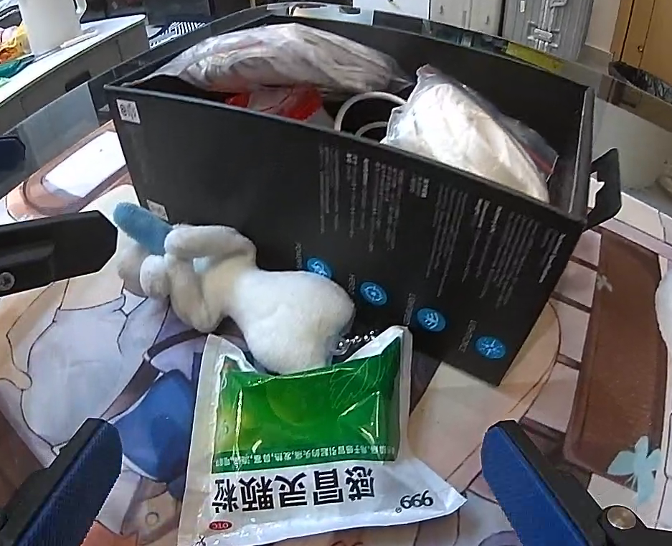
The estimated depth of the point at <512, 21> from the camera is 145.8 centimeters.
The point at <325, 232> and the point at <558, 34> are 179.7 centimeters apart.
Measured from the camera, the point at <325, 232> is 14.0 centimeters away.
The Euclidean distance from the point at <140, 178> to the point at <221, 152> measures 6.0 centimeters.
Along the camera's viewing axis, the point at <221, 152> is 14.1 centimeters out.
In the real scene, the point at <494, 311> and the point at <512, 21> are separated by 181.3 centimeters, point to point.
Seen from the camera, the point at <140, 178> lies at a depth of 17.7 centimeters.
